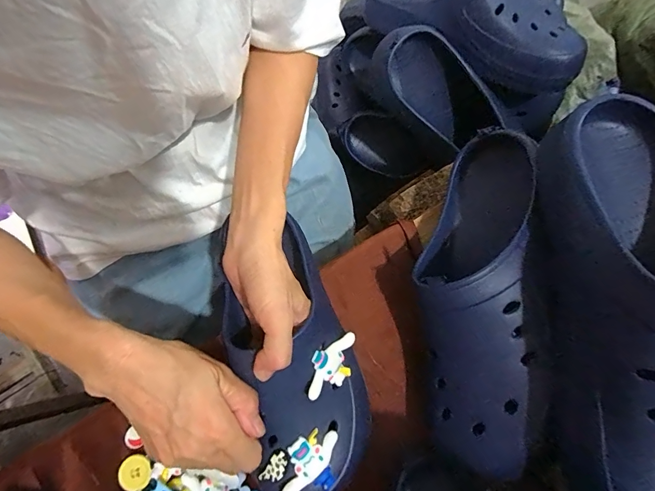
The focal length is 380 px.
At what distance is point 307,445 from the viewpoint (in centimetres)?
30.1

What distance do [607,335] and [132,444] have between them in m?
0.380

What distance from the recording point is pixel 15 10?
168 millimetres

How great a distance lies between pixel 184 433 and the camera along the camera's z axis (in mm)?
261

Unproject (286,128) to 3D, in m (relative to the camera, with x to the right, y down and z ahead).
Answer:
(-0.034, -0.097, 0.311)

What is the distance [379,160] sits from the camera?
620 millimetres

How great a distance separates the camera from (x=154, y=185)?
0.385 meters

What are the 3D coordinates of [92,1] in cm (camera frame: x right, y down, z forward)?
(-11.8, -12.2, 18.3)

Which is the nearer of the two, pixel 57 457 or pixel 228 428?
pixel 228 428

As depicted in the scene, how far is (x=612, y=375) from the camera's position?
0.738ft

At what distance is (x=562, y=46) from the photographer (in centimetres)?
43.3

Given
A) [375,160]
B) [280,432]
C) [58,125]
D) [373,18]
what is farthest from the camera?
[375,160]

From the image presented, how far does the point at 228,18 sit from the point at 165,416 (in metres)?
0.276

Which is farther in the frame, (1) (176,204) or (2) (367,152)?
(2) (367,152)

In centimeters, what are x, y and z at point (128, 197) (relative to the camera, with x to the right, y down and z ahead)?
(-21.1, -5.2, 39.6)

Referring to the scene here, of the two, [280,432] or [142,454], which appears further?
[142,454]

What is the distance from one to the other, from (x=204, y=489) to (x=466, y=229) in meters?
0.333

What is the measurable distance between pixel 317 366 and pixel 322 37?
0.960 feet

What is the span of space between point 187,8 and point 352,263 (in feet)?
0.861

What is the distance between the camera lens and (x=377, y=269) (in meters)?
0.388

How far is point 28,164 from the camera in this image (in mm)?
266

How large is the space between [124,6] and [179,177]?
0.679 feet

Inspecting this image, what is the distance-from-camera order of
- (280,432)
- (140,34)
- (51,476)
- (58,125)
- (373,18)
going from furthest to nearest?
(373,18) → (51,476) → (280,432) → (58,125) → (140,34)
